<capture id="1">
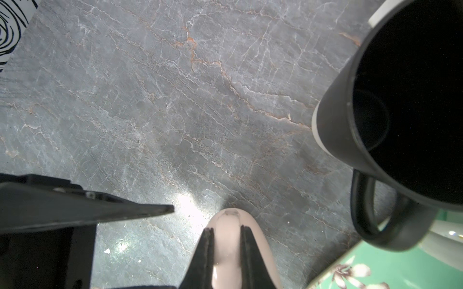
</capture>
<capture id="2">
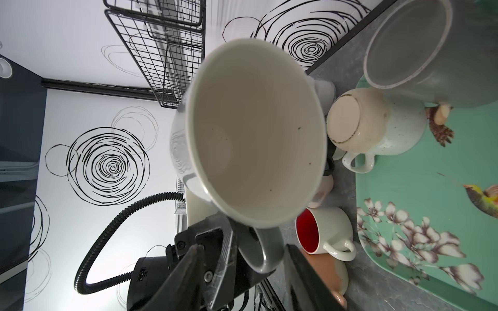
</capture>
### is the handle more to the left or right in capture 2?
right

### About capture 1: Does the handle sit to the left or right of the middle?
right

